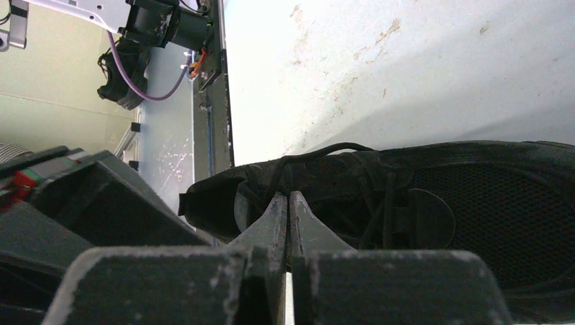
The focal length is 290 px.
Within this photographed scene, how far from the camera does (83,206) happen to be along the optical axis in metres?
0.163

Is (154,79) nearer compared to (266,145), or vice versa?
(266,145)

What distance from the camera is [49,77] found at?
1.409m

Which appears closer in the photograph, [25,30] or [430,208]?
[430,208]

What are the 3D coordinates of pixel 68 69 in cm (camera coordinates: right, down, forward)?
(-109.9, -46.4, 142.9)

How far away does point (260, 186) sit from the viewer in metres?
0.189

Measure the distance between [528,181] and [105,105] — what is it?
73.28 inches

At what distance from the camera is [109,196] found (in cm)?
16.2

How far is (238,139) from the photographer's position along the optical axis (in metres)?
0.420

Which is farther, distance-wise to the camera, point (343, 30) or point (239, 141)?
point (239, 141)

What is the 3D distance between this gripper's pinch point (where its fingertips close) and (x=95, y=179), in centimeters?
10.9

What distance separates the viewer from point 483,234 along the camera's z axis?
0.391 feet

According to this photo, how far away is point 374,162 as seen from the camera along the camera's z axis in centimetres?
16.0

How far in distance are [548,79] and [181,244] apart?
0.230m

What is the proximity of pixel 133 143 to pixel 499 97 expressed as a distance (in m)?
0.944

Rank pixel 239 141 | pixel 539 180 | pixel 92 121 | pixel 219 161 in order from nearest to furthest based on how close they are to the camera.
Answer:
pixel 539 180 → pixel 239 141 → pixel 219 161 → pixel 92 121

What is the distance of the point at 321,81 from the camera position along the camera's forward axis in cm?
30.3

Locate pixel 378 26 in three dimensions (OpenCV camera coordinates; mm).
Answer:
(77, -121, 256)

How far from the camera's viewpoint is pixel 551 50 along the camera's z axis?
163mm

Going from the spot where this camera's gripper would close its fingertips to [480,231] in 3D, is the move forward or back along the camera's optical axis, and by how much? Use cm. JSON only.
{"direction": "back", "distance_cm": 3.0}

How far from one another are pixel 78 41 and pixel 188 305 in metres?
1.806

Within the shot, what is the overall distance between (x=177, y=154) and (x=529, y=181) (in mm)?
580

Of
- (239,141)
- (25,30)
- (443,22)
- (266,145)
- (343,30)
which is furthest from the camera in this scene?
(25,30)

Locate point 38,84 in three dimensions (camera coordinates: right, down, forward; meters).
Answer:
(-1.221, -0.379, 1.403)

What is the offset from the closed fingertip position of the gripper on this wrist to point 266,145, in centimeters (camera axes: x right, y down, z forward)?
(-2.9, -4.0, 21.5)

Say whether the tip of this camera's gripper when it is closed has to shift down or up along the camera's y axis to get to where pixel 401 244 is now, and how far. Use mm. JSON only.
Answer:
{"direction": "down", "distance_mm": 21}

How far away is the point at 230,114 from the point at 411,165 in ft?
1.140
